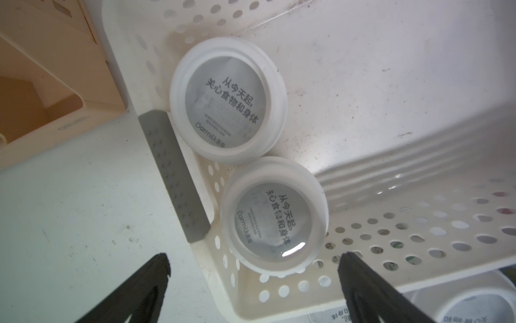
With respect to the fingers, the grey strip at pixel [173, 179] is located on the left.
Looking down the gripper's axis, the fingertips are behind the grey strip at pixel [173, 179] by 1 in.
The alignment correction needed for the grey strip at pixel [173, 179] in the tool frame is 2 in left and 1 in up.
